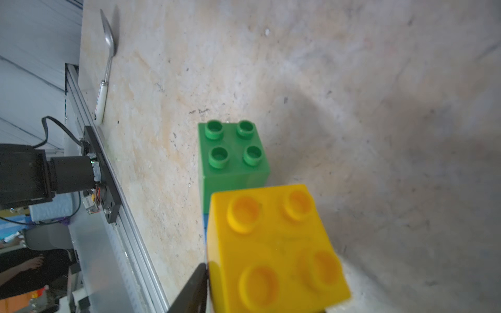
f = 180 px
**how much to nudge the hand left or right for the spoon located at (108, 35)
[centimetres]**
23.6 cm to the left

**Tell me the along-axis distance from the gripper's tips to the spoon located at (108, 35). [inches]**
11.4 in

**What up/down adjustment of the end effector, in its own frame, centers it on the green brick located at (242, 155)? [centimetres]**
5.2 cm up

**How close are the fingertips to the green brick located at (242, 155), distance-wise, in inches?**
2.2 in

